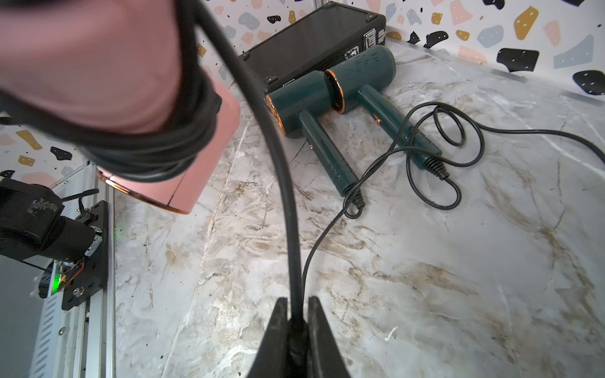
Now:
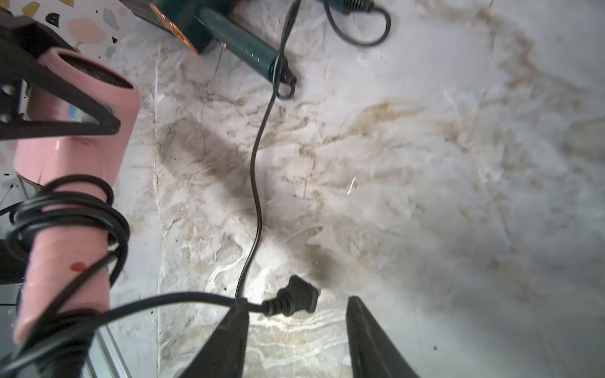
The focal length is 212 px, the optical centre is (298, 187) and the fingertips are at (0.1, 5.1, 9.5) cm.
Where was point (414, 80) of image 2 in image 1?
[471, 260]
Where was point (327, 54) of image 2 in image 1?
[397, 193]
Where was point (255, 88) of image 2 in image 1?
[325, 190]
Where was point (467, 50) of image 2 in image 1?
[527, 258]
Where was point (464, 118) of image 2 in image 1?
[514, 325]
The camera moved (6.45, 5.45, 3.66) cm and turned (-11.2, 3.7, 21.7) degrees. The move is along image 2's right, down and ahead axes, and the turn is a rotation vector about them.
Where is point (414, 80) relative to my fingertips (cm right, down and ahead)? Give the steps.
Match in image 1: (471, 260)
Lens distortion: small, but non-square pixels can throw off triangulation
Estimated depth ≈ 20.9 cm
Right of the camera ≈ 11.5 cm
Down from the camera ≈ -9.9 cm
From the fingertips = (right, down, depth) - fingertips = (11.5, -9.9, 20.9) - (0.1, 5.1, 9.5) = (11.4, -15.0, 11.4) cm
Would closing now pinch that exact spot? no
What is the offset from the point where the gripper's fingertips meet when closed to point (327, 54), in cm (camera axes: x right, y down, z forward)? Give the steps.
Match in image 1: (397, 193)
Lens distortion: small, but non-square pixels can throw off triangulation
Estimated depth ≈ 25.5 cm
Right of the camera ≈ 3.6 cm
Down from the camera ≈ -15.0 cm
From the fingertips = (right, down, depth) - fingertips = (3.6, -15.0, 25.5) - (0.1, 5.1, 9.5) = (3.5, -20.1, 16.0) cm
Would closing now pinch that exact spot? no
